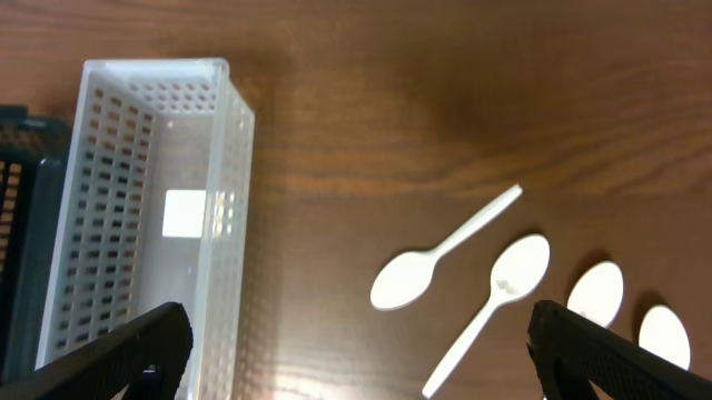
Ignoring sideways offset, the black basket at pixel column 36, row 137 is ahead of the fingertips along the gripper's axis by 23.4 centimeters.
From the viewpoint of this photo, the white plastic spoon at pixel column 663, row 339 is 29.4 centimeters away.
The side-to-side move that centers the gripper on the white basket at pixel column 161, row 138 is 19.8 centimeters to the left.
Projected onto the approach axis, the distance from the fingertips to the white basket at pixel column 161, row 138 comes to 28.8 centimeters.
In the wrist view, the vertical jog that puts the tool tip in line with the white plastic spoon at pixel column 663, row 339 is 15.6 centimeters down.
Measured sideways from the fingers, the position of the black basket at pixel column 36, row 137 is 28.0 centimeters to the left.
